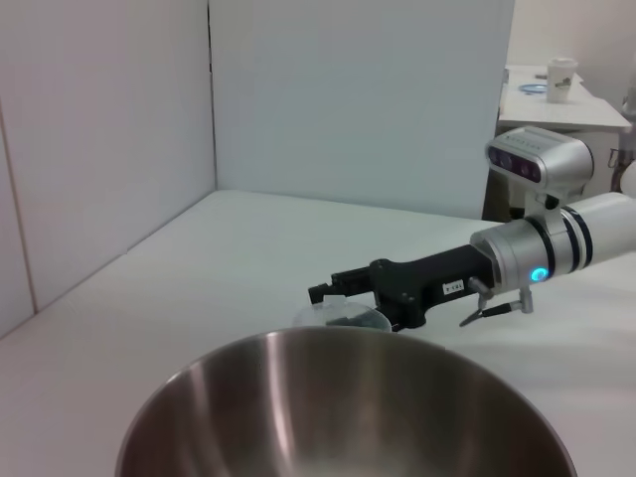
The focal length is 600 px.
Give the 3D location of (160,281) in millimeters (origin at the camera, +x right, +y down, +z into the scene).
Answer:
(-159, 43, 642)

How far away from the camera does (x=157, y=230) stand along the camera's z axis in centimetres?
76.8

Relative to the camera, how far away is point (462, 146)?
0.805 meters

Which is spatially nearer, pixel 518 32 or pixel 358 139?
pixel 358 139

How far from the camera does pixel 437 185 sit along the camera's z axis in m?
0.834

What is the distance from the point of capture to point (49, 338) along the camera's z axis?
0.540m

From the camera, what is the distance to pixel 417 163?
2.722 feet

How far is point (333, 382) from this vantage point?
0.406 meters

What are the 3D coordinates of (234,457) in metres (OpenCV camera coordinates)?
(-0.048, 0.135, 0.379)

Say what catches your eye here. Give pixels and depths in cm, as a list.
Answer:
- cup (561,79): 177.8 cm
- bowl (338,406): 40.6 cm

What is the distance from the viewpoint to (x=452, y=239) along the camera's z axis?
2.478 feet

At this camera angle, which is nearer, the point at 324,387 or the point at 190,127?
the point at 324,387

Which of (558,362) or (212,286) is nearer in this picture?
(558,362)

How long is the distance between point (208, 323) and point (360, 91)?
15.94 inches

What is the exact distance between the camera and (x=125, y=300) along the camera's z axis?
0.605 m

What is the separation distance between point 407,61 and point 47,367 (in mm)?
555

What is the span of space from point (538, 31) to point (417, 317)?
2.468 metres

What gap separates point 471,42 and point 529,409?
546 millimetres
